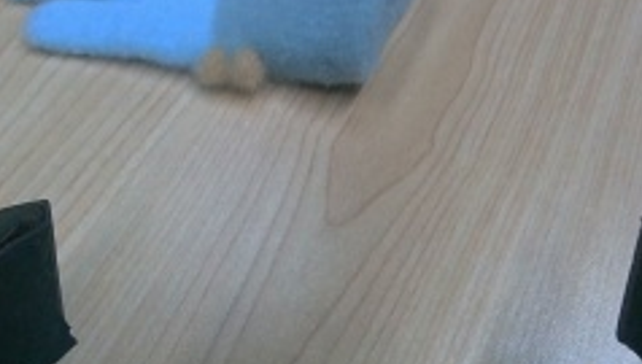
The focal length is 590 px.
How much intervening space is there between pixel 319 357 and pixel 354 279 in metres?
0.019

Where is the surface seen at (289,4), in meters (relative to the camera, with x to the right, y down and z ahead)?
(-0.008, -0.047, 0.157)

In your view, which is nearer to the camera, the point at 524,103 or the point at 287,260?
the point at 287,260

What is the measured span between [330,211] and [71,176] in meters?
0.065

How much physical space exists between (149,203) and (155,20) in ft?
0.190

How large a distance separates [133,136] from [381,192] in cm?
6.6

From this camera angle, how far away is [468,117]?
0.154 metres

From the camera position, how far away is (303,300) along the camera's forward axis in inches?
4.87

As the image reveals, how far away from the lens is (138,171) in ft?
0.474

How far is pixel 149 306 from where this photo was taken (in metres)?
0.123

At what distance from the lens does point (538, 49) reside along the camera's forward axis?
0.169 metres

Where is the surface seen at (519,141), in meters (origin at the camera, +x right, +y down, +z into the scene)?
(0.049, -0.010, 0.149)

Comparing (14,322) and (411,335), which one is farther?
(411,335)

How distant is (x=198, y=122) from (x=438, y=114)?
6.3 centimetres

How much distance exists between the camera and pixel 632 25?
175 millimetres

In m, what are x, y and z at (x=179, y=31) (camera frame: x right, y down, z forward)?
(-0.040, -0.042, 0.162)

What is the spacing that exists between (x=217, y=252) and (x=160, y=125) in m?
0.043

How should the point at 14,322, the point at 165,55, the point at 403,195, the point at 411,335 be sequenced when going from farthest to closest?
1. the point at 165,55
2. the point at 403,195
3. the point at 411,335
4. the point at 14,322

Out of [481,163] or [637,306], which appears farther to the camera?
[481,163]

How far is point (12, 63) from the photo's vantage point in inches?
6.62

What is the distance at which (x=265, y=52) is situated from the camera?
0.508 feet

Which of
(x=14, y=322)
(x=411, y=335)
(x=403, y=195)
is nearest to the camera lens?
(x=14, y=322)

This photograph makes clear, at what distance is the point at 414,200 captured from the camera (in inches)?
5.47
